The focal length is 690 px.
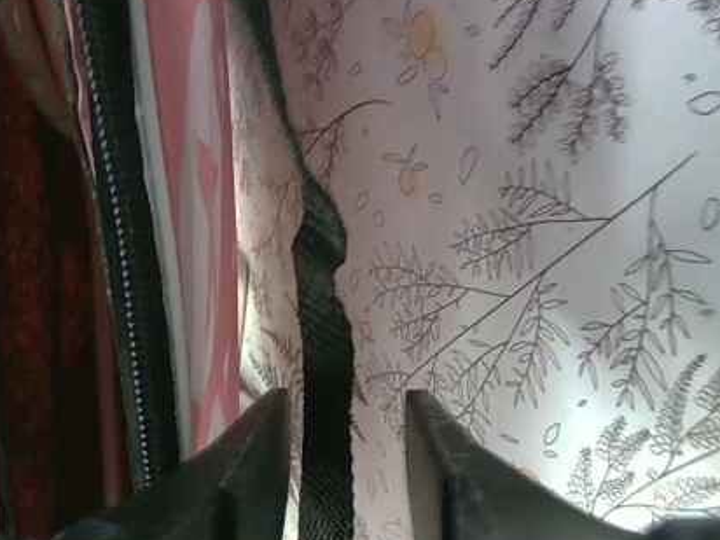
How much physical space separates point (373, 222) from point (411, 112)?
4.4cm

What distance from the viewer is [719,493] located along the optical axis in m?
0.14

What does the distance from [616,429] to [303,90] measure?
16.3cm

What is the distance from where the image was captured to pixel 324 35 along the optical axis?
0.778ft

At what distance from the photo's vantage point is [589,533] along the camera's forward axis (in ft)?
0.23

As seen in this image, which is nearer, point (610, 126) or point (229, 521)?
point (229, 521)

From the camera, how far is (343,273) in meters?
0.26

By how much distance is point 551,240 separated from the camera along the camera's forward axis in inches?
6.62

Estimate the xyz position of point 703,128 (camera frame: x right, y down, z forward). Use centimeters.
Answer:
(6.4, -2.6, 13.1)

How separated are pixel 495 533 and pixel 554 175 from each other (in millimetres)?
110

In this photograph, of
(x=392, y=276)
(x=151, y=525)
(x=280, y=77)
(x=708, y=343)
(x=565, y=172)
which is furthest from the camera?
(x=280, y=77)

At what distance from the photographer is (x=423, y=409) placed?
0.13m

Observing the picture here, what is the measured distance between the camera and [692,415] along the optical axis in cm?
14.3

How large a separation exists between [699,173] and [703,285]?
22mm

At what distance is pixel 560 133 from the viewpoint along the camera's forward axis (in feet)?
0.52

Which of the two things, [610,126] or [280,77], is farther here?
[280,77]

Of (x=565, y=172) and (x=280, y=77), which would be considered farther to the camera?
(x=280, y=77)

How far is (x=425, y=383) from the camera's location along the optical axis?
0.745 ft

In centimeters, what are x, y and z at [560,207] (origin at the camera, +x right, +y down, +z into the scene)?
(4.7, -1.5, 16.4)

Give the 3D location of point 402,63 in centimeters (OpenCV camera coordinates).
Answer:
(1.2, -6.0, 20.4)

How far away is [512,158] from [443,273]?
0.05m

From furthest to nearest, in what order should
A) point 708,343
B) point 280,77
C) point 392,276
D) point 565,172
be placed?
1. point 280,77
2. point 392,276
3. point 565,172
4. point 708,343

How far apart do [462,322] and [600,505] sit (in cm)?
6.3
